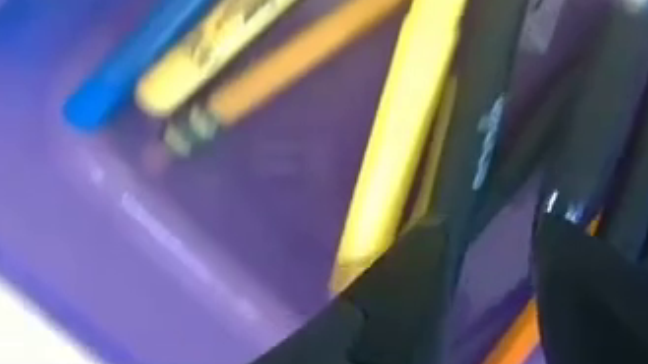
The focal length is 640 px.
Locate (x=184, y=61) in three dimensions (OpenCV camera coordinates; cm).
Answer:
(-2.7, -2.4, 13.1)

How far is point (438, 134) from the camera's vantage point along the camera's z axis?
4.50 inches

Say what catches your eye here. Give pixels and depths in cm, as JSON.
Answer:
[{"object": "thin black pen", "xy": [497, 75], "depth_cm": 10.9}]

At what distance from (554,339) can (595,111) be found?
0.05 m

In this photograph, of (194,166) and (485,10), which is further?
(194,166)

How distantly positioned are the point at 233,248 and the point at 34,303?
4.7 cm

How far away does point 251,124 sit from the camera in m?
0.14

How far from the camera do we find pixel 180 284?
0.15 metres

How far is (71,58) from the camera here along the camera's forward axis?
0.467 feet

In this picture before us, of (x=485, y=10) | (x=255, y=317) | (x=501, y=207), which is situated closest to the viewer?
(x=485, y=10)

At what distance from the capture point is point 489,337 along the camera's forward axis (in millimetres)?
138

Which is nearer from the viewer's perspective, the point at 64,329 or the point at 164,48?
the point at 164,48

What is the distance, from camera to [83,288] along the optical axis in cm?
15.6

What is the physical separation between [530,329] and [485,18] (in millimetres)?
65

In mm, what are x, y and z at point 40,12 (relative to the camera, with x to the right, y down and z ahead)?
(-57, -35, 140)

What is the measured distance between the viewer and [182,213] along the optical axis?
14.8 centimetres

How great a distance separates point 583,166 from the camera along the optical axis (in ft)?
0.38

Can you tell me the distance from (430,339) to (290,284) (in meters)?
0.07
